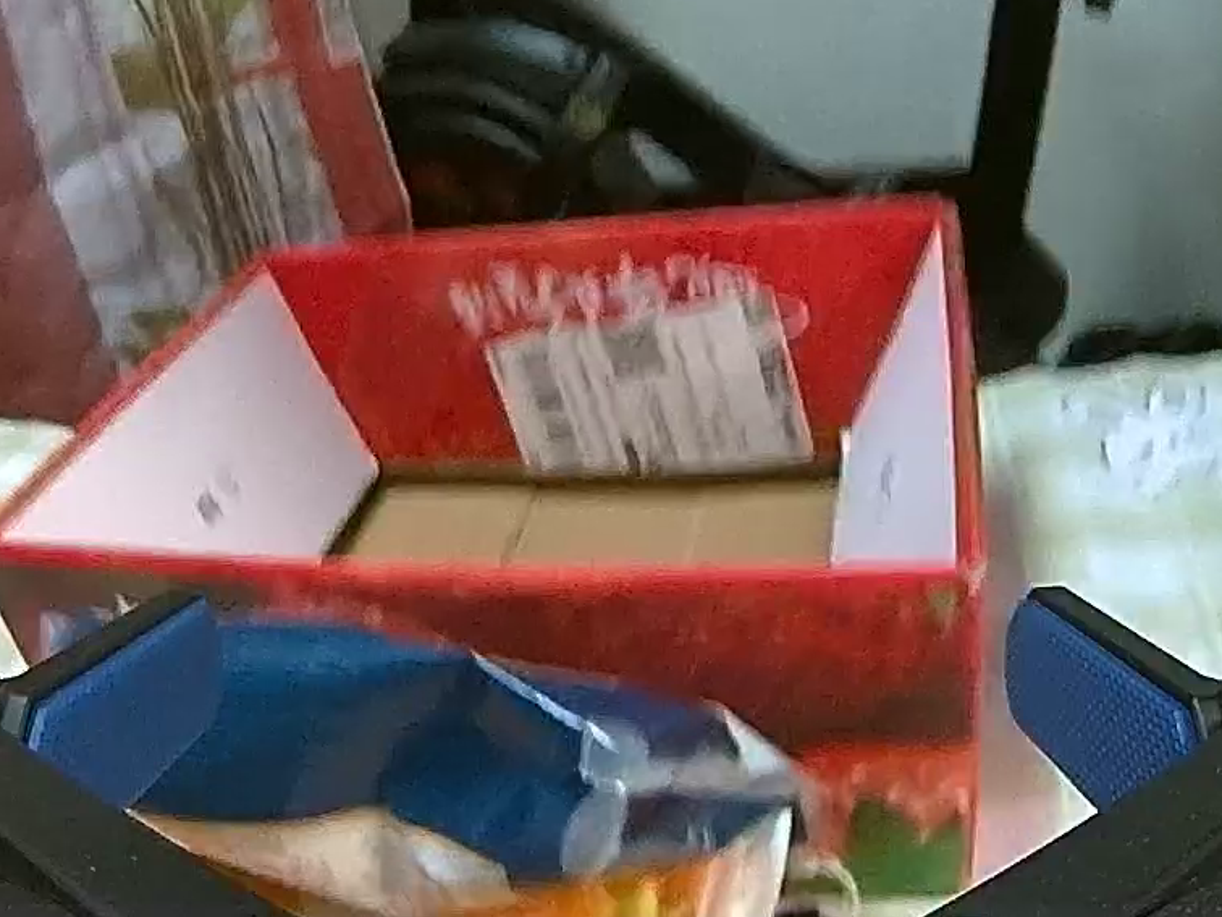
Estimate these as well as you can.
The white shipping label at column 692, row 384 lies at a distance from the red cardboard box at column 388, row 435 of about 15 cm.
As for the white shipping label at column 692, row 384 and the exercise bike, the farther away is the exercise bike.
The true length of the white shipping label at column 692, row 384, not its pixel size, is 13 cm.
